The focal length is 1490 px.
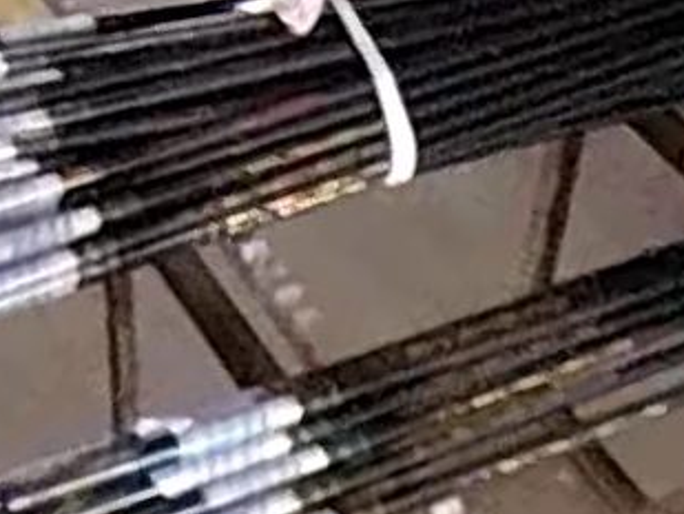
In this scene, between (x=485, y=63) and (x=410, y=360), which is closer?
(x=410, y=360)

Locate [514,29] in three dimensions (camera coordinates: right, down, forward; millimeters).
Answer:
(138, -182, 1182)

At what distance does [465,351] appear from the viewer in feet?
3.407

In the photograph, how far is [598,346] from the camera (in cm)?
105.5

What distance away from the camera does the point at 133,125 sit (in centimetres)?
105.9

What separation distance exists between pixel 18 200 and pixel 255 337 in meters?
0.214

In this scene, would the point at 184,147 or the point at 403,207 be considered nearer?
the point at 184,147

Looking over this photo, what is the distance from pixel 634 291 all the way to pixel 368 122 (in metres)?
0.231

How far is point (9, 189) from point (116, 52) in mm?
153

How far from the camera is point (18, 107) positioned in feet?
3.391

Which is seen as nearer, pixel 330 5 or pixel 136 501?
pixel 136 501

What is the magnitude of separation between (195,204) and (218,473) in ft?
0.642

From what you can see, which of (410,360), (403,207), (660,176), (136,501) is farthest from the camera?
(660,176)

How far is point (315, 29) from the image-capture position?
1.150m

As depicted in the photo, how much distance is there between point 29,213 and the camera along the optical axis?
1003 millimetres

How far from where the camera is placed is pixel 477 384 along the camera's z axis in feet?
3.366

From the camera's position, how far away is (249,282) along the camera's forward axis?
112.2 centimetres

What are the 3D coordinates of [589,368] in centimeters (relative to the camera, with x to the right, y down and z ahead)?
(17.2, 7.7, 103.9)

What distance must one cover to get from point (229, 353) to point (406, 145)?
206mm

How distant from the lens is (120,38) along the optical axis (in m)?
1.105

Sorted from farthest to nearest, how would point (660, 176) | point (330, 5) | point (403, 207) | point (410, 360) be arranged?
point (660, 176)
point (403, 207)
point (330, 5)
point (410, 360)

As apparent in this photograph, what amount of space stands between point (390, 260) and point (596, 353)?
2.525ft

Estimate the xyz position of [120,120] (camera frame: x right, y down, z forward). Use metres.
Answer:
(-0.158, -0.097, 1.056)
